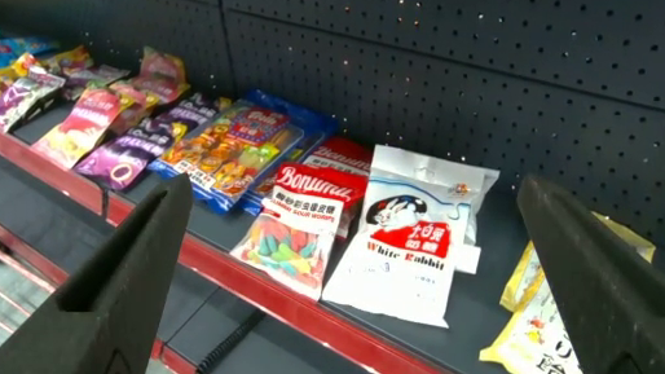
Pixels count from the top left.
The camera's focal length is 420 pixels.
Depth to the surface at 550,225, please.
11.0 cm
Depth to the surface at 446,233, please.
49.4 cm
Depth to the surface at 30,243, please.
105.0 cm
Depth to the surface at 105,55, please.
93.8 cm
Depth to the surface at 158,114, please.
76.5 cm
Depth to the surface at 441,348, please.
44.2 cm
